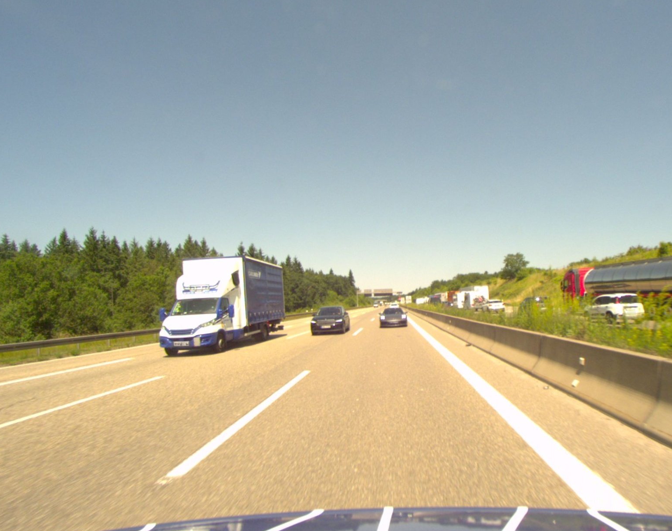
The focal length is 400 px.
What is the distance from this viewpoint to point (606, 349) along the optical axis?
5708 millimetres

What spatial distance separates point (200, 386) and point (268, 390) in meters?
1.92

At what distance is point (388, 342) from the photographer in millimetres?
16944

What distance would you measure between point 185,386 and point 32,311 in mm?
70779

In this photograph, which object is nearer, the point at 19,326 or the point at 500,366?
the point at 500,366

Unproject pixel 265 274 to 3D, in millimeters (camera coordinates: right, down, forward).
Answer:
(-3304, 521, 20245)

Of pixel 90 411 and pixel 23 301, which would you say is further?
pixel 23 301

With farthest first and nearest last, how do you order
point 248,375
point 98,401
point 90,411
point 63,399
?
point 248,375, point 63,399, point 98,401, point 90,411

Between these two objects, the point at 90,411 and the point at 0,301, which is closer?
the point at 90,411

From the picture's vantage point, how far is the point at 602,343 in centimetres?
642

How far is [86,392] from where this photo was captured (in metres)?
9.37

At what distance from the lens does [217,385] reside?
897 centimetres

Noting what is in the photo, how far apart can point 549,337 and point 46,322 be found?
80.2 m

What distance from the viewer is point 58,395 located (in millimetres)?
9194

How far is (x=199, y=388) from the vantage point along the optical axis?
8.77 metres

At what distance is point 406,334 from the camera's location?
20.8 meters

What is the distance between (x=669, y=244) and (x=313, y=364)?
51.2 m

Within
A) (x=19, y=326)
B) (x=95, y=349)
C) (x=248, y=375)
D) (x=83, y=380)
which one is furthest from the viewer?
(x=19, y=326)

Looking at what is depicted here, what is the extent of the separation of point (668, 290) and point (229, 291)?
854 inches

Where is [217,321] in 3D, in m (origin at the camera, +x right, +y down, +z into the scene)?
(-4.21, 2.13, 15.20)

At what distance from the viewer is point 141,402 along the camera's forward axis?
7.77 meters

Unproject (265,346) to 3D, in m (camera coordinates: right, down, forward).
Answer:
(-2.97, 3.65, 17.85)

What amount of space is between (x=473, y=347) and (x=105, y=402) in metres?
10.2
